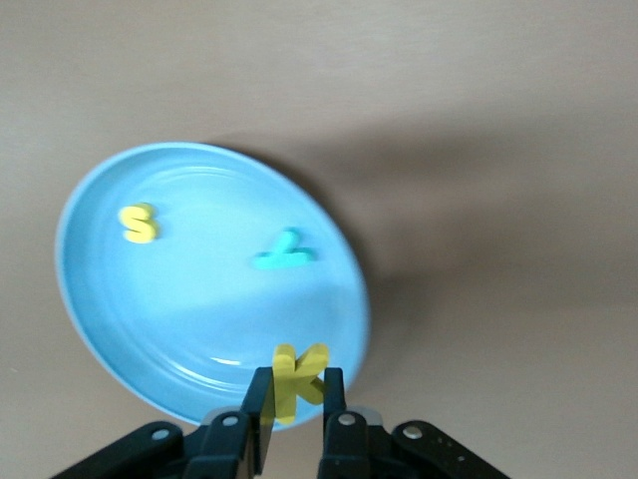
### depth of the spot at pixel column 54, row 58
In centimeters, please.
22.2 centimeters.

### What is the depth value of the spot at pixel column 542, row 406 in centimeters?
24.4 centimeters.

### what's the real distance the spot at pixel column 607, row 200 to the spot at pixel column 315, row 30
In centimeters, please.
17.2 centimeters.

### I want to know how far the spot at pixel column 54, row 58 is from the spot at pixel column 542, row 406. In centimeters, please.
36.5 centimeters.

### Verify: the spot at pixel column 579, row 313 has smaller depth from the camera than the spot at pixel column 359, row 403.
Yes.

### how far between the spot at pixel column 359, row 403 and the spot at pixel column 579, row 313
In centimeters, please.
15.0 centimeters.

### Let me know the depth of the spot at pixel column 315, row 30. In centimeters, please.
19.3 centimeters.

